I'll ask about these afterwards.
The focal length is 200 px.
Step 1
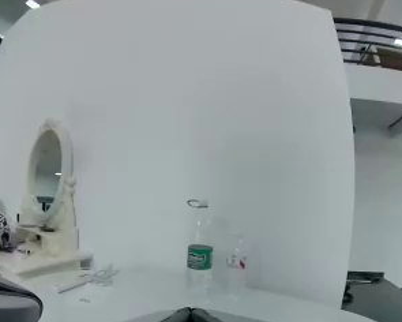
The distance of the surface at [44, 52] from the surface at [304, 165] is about 208.0 cm.
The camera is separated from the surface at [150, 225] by 83.4 cm.
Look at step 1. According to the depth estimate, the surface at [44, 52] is 147.3 cm from the camera.
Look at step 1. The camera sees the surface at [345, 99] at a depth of 74.0 cm.
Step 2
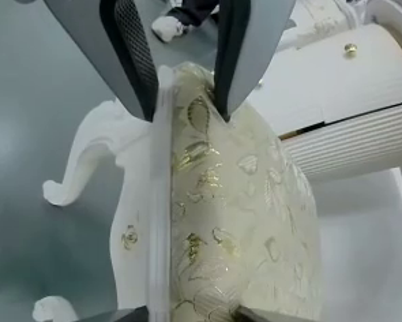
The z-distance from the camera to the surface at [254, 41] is 8.2 cm.
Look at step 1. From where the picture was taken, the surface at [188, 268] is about 62.9 cm away.
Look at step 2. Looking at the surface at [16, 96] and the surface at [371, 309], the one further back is the surface at [371, 309].
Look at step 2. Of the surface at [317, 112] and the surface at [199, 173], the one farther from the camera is the surface at [317, 112].
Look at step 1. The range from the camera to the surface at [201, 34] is 95.3 cm.
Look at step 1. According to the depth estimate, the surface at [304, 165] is 70.7 cm from the camera.
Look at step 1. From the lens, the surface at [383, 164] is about 272.9 cm away.
